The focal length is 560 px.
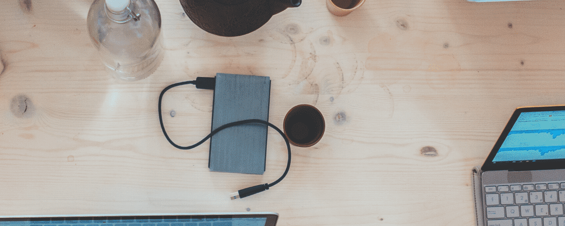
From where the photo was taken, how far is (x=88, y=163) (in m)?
0.92

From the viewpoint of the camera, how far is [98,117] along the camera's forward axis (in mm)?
930

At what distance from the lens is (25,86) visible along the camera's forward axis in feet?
3.02

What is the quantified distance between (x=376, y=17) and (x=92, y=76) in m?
0.51

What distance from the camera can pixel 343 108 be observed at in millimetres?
984

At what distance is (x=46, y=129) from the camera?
920 millimetres

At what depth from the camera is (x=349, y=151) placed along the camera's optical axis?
98 cm

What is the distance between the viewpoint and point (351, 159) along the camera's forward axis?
98 cm

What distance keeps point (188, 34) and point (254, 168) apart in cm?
26

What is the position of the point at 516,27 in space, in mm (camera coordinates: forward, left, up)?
(1040, -413, 154)

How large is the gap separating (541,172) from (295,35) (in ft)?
1.55

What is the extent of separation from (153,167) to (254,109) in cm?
20

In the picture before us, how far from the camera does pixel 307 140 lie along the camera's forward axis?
98cm

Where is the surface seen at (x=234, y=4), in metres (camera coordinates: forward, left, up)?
(0.73, 0.07, 0.14)

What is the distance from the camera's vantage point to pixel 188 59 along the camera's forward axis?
0.95 meters

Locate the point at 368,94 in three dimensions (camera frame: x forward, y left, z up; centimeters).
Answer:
(99, -15, 3)

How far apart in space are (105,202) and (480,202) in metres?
0.64

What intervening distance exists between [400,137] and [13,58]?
688 millimetres
